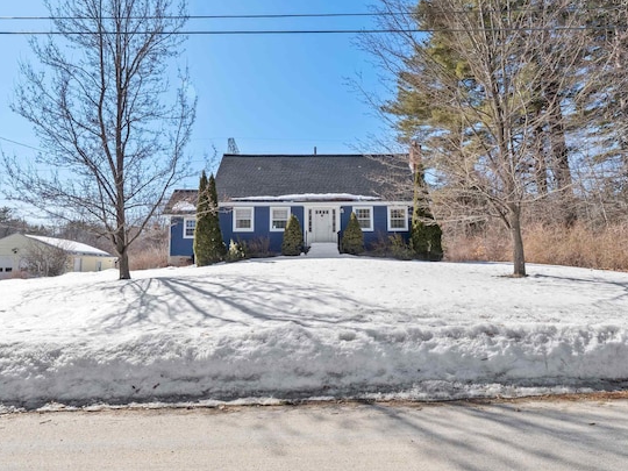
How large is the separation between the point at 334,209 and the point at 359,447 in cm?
1588

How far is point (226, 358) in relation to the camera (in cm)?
434

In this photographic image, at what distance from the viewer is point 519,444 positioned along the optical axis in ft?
9.19

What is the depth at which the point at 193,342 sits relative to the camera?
4621 millimetres

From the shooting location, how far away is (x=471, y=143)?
438 inches

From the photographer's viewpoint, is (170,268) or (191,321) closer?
(191,321)

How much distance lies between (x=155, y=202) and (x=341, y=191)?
1059 centimetres

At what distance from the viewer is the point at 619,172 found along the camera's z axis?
11.9 m

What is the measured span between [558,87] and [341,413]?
1031 cm

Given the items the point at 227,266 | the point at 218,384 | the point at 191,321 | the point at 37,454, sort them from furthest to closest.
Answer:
the point at 227,266 → the point at 191,321 → the point at 218,384 → the point at 37,454

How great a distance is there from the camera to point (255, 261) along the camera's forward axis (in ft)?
49.0

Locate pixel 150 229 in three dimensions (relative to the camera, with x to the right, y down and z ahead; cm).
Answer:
(-494, -18, 1130)

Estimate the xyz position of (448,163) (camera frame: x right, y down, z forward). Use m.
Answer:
(3.76, -2.02, 10.34)

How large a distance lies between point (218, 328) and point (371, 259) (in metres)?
9.55

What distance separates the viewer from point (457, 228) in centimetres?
1975

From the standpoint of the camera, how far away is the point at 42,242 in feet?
92.4

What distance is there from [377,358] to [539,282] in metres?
6.91

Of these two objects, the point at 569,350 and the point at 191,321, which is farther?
the point at 191,321

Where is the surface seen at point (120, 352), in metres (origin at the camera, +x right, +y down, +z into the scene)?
(-2.29, 1.39, 4.41)

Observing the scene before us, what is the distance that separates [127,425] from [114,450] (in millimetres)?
499

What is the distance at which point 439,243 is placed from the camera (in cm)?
1618

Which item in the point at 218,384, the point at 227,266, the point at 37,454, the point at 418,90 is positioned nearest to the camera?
the point at 37,454
